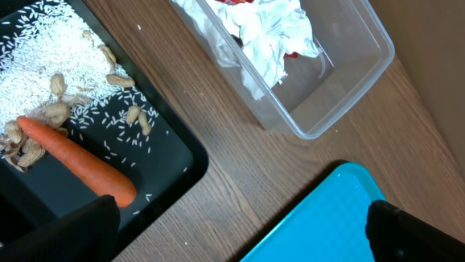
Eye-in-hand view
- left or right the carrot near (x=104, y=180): Left
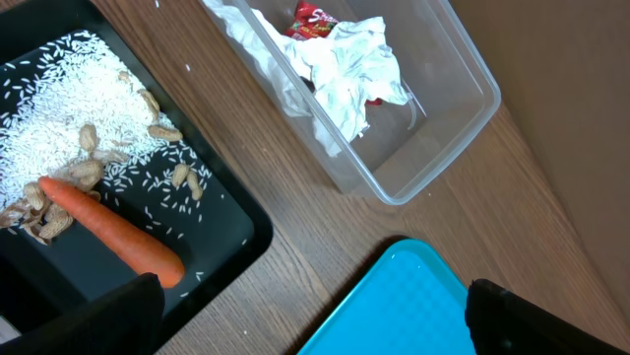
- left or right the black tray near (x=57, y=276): Left
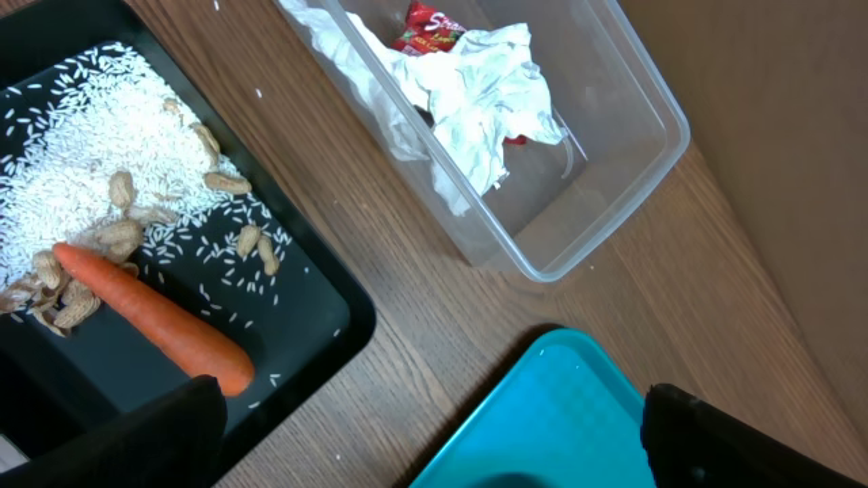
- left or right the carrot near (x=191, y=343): Left
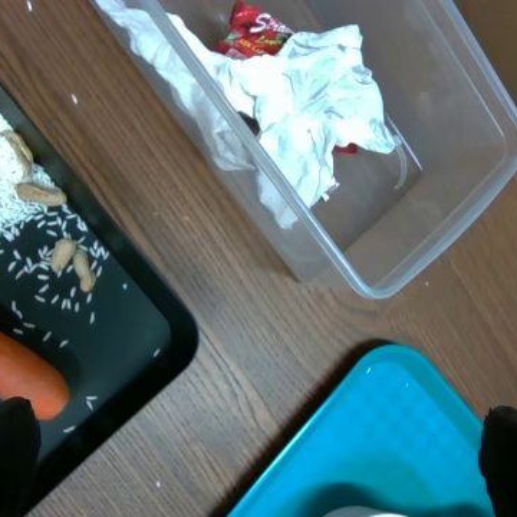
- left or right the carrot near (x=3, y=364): Left
